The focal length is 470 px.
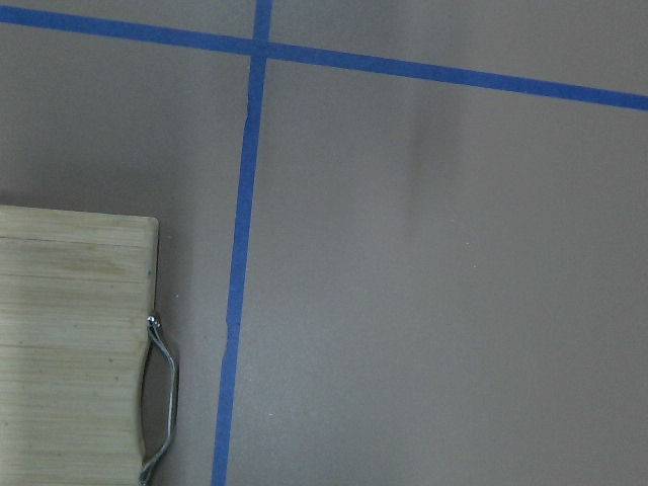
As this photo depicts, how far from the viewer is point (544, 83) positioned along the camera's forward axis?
13.02 inches

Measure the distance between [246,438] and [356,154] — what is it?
21.2 cm

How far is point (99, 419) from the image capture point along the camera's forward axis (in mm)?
299

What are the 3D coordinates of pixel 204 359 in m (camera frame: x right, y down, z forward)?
(-0.083, 0.081, 0.319)

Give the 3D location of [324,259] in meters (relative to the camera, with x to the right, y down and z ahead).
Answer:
(-0.001, 0.013, 0.323)

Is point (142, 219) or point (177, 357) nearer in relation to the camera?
point (142, 219)

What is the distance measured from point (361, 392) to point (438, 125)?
196 millimetres

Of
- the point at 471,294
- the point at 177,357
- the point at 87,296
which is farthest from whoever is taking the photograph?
the point at 471,294

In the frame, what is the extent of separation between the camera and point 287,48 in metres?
0.310

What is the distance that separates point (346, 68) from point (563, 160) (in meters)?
0.169

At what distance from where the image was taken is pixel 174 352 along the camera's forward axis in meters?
0.316

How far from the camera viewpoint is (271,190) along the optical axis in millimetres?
316

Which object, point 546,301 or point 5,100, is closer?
point 5,100

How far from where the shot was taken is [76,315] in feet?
0.959

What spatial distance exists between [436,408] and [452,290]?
87 mm

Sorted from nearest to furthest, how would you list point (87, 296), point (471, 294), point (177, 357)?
point (87, 296), point (177, 357), point (471, 294)

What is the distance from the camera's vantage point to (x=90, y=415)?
299 millimetres

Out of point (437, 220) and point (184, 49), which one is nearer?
point (184, 49)

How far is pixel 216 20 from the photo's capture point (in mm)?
304

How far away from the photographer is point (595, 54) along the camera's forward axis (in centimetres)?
33.4

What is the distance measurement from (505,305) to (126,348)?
0.860 ft

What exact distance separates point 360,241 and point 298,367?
3.86 inches

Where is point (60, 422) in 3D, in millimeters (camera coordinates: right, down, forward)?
(-169, 115, 297)
